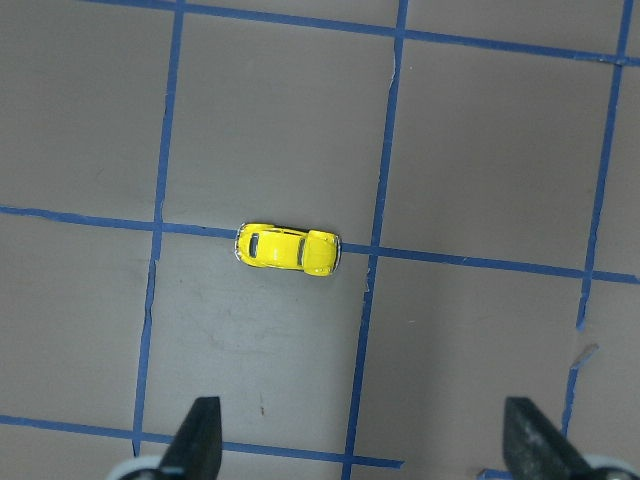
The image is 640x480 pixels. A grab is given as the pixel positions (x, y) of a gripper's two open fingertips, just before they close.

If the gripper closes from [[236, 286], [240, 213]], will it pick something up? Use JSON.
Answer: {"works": false, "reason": "slips"}

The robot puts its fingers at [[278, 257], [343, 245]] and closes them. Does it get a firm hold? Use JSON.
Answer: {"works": false, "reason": "finger_hits_object"}

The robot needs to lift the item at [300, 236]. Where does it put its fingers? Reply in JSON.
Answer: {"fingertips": [[284, 276], [291, 219]]}

